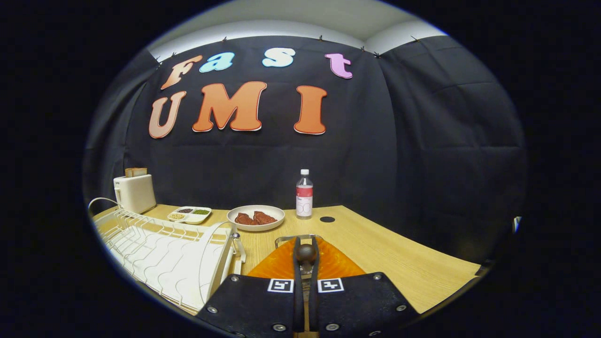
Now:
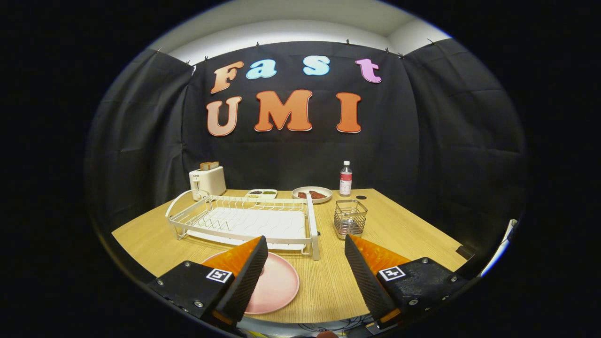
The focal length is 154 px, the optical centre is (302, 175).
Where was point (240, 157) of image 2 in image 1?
[174, 165]
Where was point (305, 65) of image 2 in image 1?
[265, 57]
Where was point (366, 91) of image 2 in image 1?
[334, 87]
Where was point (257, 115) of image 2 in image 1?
[198, 112]
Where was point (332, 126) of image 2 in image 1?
[288, 125]
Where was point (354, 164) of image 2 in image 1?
[315, 174]
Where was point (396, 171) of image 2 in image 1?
[371, 182]
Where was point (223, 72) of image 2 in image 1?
[180, 66]
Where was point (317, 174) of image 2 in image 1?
[267, 187]
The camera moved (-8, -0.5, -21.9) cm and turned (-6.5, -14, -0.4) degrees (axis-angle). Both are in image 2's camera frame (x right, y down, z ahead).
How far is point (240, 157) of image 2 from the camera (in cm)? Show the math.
Match in image 1: (174, 165)
Lens distortion: too large to triangulate
Depth by eye ~ 88.1 cm
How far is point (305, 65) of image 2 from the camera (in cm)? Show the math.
Match in image 1: (265, 57)
Lens distortion: too large to triangulate
Depth by eye ~ 75.4 cm
